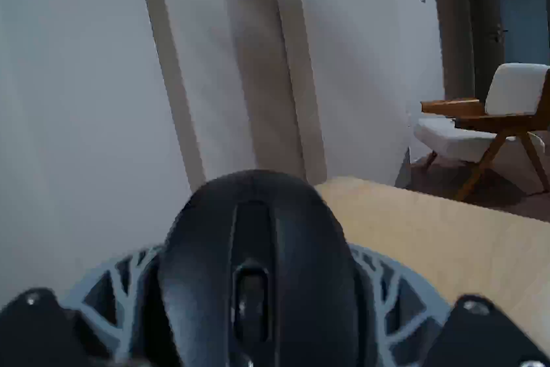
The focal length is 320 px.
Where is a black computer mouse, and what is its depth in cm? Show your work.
Position in the image: (257, 278)
Opposite edges: (166, 318), (360, 288)
Apparent size = sqrt((360 - 166)**2 + (318 - 288)**2) = 196 px
True size ~ 5.2 cm
Depth = focal length * true size / apparent size = 320 * 5.2 / 196 = 8.5 cm
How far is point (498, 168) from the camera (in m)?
1.953
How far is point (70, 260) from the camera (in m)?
1.238
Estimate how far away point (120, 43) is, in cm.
112.1
